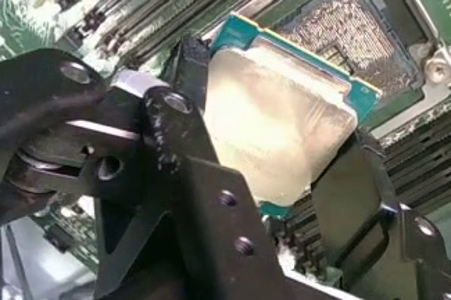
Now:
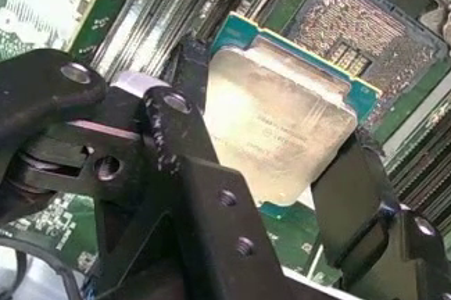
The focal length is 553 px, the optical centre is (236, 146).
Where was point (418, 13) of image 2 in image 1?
[409, 41]
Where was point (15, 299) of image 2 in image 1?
out of view
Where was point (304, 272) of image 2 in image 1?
hidden
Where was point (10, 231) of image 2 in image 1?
out of view
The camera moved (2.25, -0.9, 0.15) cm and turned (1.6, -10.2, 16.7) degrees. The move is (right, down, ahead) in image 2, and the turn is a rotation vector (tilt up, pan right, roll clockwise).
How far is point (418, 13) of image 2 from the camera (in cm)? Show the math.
Same point in image 1: (409, 41)
Lens distortion: small
With the camera's turn undone = (409, 41) rotated by (-1.6, 10.2, -16.7) degrees = (483, -13)
Disparity in x = 483 − 418 = 65 px
Pixels from centre = 483 − 236 = 247 px
Depth = (focal length × move right − pixels from centre × move ahead) / disparity = (553 × 2.25 − 247 × 0.15) / 65 = (1244.25 − 37.05) / 65 = 1207.2 / 65 = 18.6 cm
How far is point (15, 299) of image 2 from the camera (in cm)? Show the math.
Same point in image 1: out of view, so can't triangulate
Depth ≈ 27.6 cm
